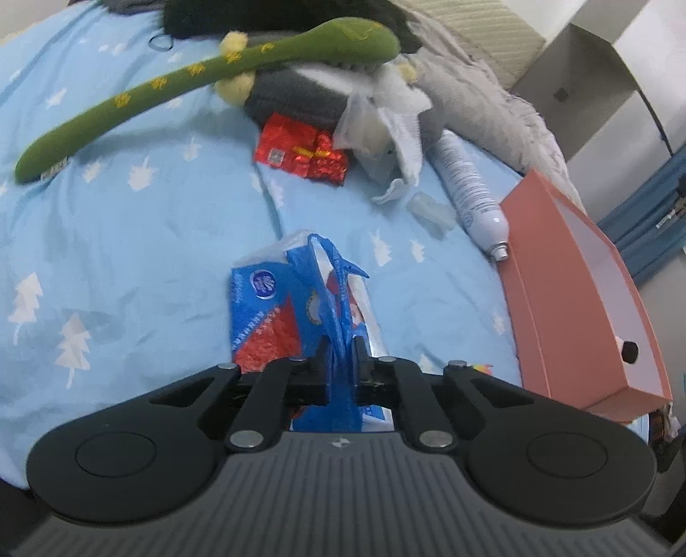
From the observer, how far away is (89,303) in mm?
156

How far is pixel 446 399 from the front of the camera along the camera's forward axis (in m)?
0.087

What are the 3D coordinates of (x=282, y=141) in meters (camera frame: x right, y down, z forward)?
(-0.061, -0.130, 0.305)

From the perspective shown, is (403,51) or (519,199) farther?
(403,51)

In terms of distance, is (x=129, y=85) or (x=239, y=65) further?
(x=129, y=85)

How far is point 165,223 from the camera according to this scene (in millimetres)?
219

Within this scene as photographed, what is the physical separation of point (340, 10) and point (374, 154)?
1.193ft

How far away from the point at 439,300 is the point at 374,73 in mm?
286

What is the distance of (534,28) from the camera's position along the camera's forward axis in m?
1.276

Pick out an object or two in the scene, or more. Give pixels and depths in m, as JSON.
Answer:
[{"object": "blue tissue pack", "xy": [274, 312], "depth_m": 0.177}]

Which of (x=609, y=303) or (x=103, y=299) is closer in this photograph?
(x=103, y=299)

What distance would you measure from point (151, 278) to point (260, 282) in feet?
0.264

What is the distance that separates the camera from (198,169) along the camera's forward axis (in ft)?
0.864

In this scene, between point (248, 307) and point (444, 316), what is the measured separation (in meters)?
0.195

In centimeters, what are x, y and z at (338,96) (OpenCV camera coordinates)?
(-0.5, -18.6, 31.1)

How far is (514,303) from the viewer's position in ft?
1.170

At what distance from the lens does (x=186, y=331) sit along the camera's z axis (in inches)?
7.23

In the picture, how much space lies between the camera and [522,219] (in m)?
0.393
